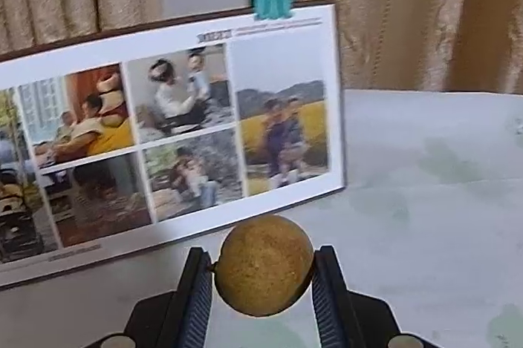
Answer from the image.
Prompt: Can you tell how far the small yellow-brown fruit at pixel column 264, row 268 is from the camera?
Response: about 11.2 centimetres

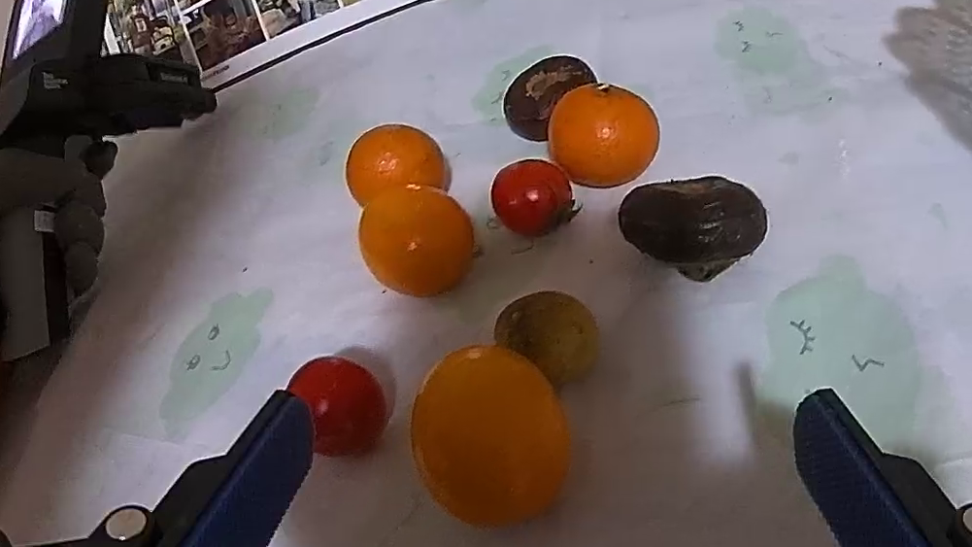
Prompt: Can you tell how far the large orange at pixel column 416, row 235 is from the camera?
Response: about 18.3 centimetres

